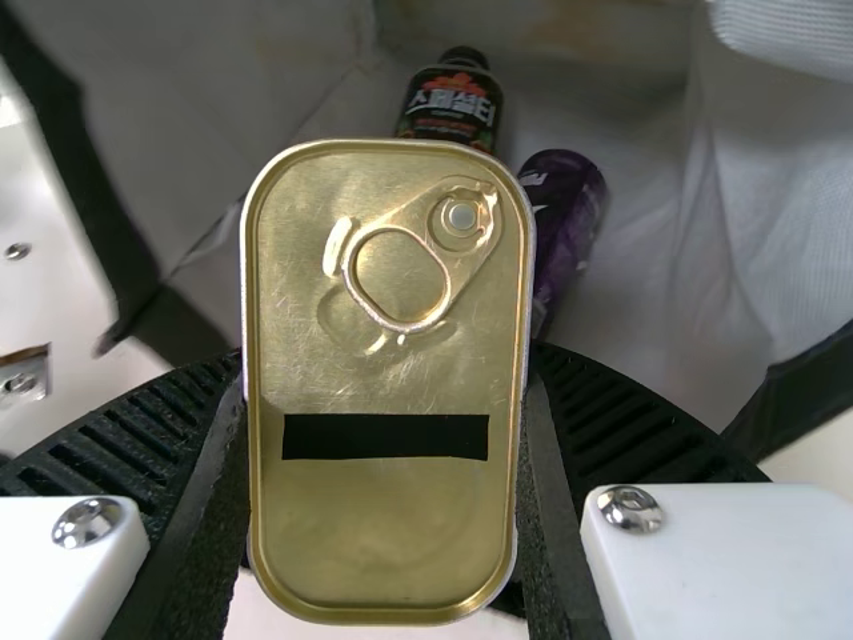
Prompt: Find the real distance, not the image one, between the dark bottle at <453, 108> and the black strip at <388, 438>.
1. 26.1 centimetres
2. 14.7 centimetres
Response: 1

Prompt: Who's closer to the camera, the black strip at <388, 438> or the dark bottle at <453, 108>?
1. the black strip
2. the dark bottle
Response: 1

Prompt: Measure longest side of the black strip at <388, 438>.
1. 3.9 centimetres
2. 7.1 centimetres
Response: 1

